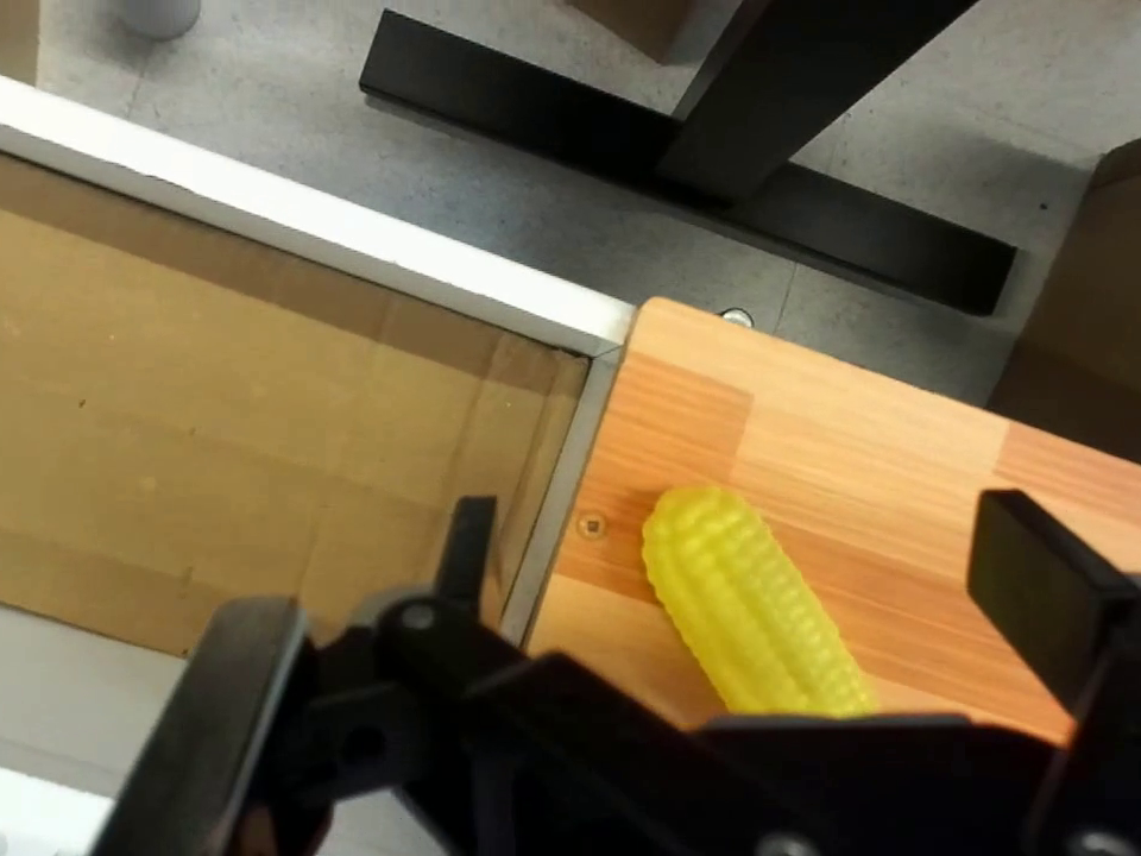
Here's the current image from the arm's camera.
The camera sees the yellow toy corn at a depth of 0.208 m.
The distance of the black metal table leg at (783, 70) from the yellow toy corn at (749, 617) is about 0.397 m.
